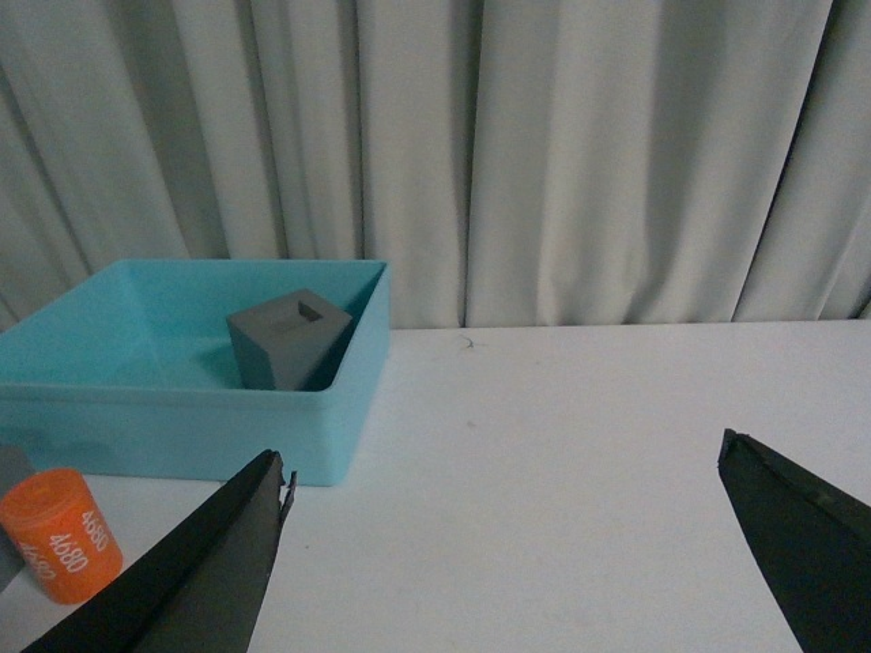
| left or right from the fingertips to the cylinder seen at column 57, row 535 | Left. |
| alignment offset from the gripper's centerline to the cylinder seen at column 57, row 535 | 10 in left / 8 in down. |
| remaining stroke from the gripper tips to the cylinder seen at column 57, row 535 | 6 in. |
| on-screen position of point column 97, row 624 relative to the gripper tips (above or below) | Below. |
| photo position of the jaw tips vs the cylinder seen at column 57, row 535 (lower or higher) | Higher. |
